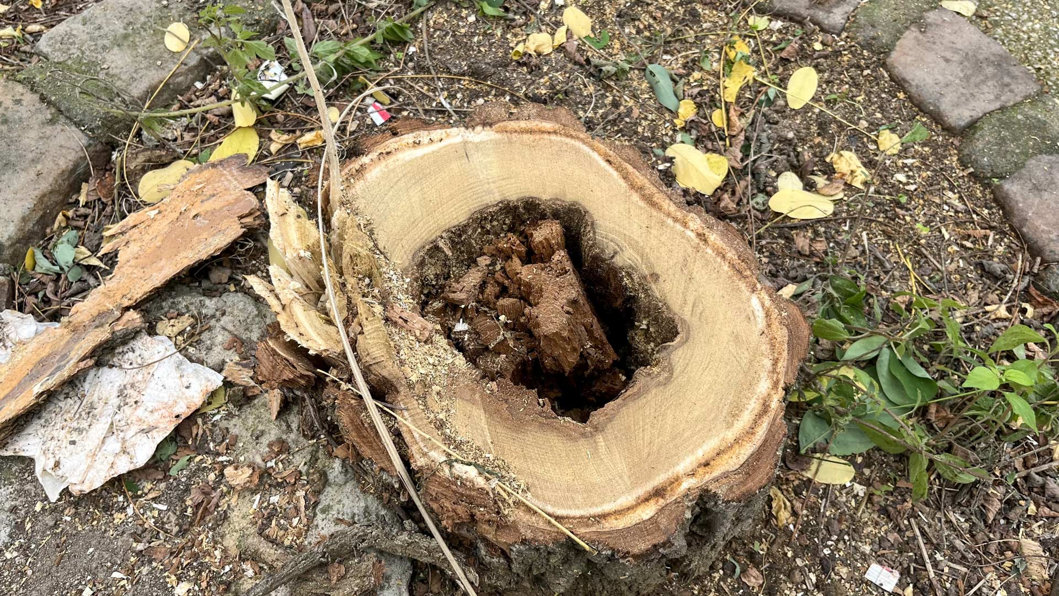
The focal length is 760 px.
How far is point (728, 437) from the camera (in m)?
0.621
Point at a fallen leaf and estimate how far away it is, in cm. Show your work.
Location: (697, 168)
Opposite edges: (665, 150), (723, 180)
Span in pixels = sqrt((723 - 665)**2 + (180 - 150)**2) = 65 px
Real span ~ 7.8 cm
Distance from the camera = focal length * real span / span in pixels = 760 * 7.8 / 65 = 91.2 cm
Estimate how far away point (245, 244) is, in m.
0.879
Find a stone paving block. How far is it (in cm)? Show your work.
Location: (957, 70)
Opposite edges: (896, 47), (1027, 97)
Span in pixels = sqrt((1027 - 896)**2 + (97 - 47)**2) = 140 px
Real span ~ 18.4 cm
Distance from the camera = focal length * real span / span in pixels = 760 * 18.4 / 140 = 99.9 cm
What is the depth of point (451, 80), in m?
0.963
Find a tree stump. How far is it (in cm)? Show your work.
Location: (574, 347)
Opposite edges: (400, 131), (718, 551)
Span in pixels = sqrt((718 - 400)**2 + (551 - 131)**2) = 527 px
Real span ~ 46.2 cm
Distance from the camera = focal length * real span / span in pixels = 760 * 46.2 / 527 = 66.6 cm
